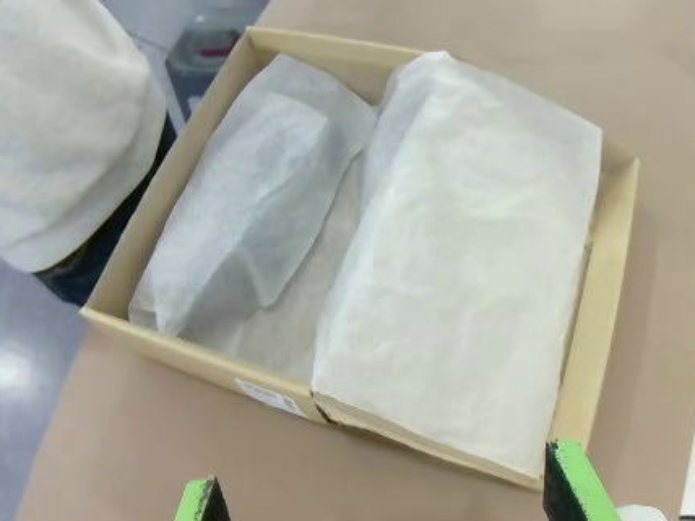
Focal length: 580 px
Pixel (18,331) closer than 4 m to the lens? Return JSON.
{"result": true}
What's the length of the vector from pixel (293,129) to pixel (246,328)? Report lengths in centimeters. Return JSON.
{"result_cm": 18.9}
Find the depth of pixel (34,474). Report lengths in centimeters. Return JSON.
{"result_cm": 50.5}
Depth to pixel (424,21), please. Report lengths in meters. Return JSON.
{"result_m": 0.698}
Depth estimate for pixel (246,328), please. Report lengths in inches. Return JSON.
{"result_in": 21.4}
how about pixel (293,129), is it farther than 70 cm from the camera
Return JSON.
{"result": false}
